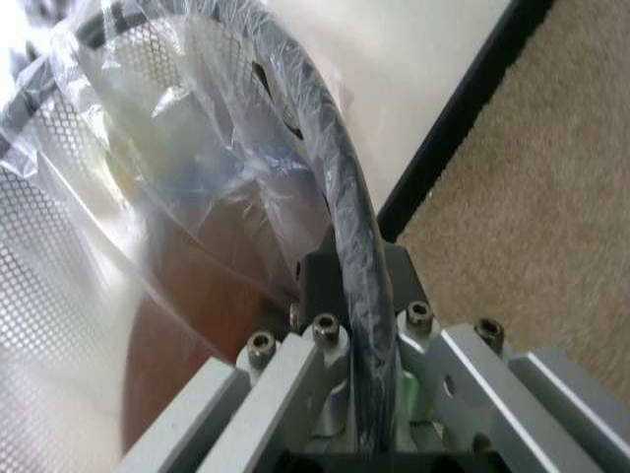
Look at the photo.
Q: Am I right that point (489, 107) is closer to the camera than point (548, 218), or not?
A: no
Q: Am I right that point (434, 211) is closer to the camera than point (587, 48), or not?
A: no
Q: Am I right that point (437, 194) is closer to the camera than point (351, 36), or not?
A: no
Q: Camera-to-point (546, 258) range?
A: It's roughly 33.0 centimeters from the lens.
